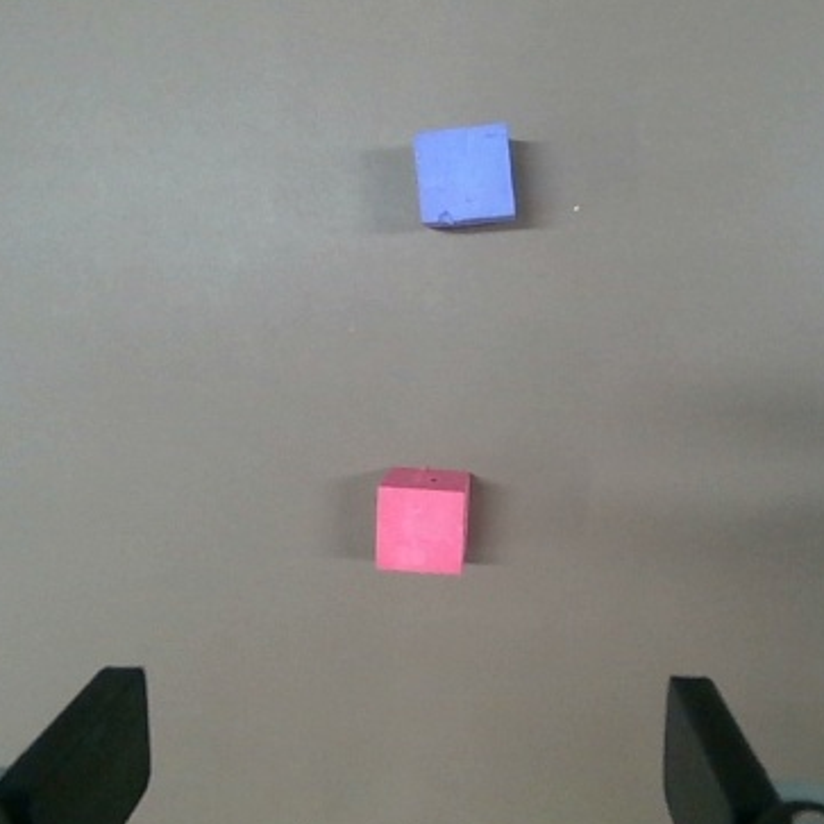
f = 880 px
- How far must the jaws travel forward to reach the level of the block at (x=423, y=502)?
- Approximately 43.0 cm.
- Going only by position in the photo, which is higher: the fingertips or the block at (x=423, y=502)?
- The block at (x=423, y=502).
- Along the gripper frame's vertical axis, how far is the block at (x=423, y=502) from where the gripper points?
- 5.0 cm down.
